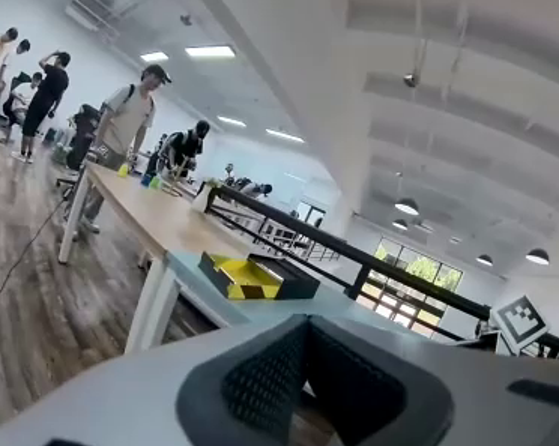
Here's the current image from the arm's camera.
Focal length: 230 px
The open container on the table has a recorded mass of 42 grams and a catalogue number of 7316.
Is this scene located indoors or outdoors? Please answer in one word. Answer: Indoors
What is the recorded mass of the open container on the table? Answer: The recorded mass of the open container is 42 grams.
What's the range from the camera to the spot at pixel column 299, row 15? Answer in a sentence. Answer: The camera sees the spot at pixel column 299, row 15 at a depth of 165 centimetres.
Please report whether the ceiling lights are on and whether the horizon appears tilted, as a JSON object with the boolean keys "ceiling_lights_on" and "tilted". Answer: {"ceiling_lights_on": true, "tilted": true}
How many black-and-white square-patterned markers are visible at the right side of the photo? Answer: There is one such marker visible.
